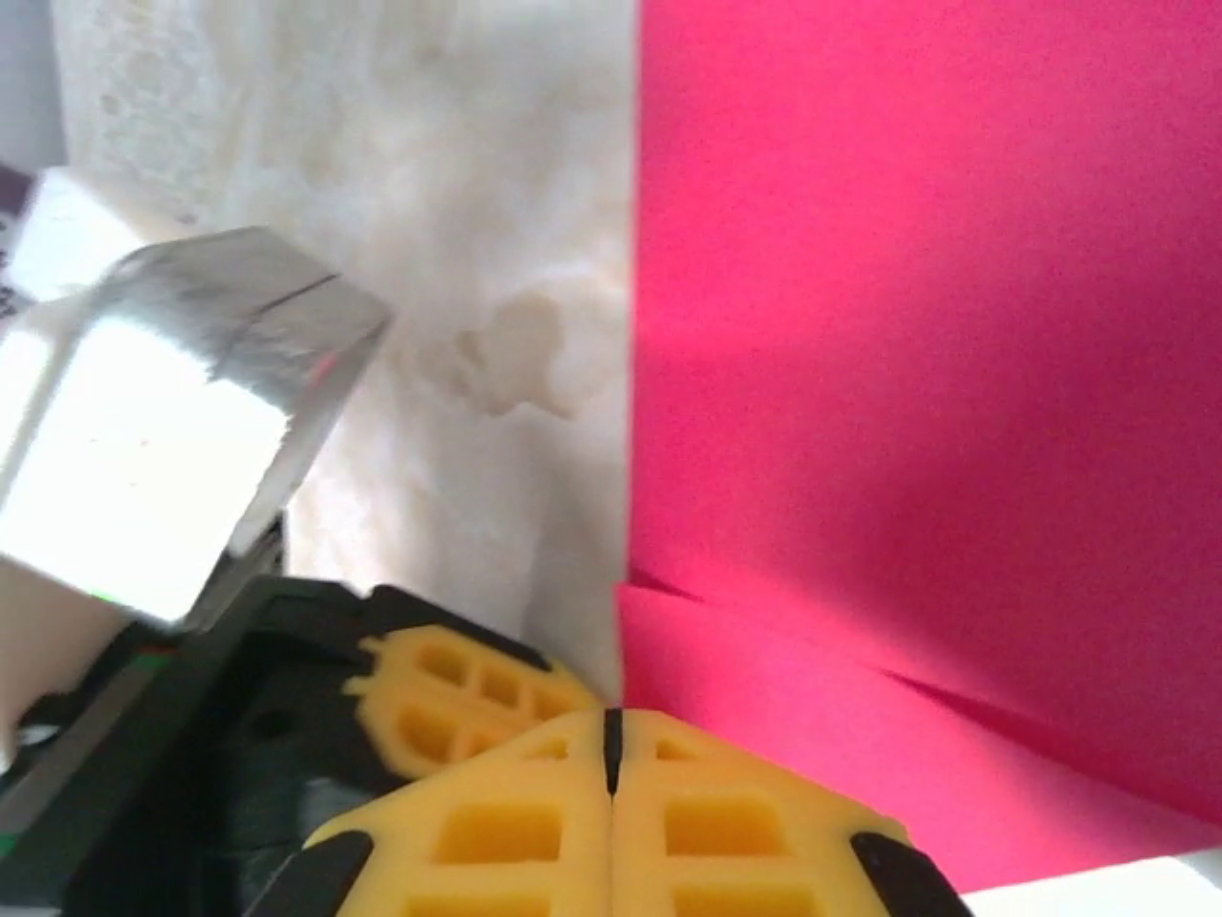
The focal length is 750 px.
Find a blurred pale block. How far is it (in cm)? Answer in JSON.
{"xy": [172, 421], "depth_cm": 8.3}
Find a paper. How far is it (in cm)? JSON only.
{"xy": [917, 306], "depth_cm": 10.0}
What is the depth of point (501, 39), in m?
0.16
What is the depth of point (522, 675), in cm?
14.6
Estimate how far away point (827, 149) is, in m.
0.11
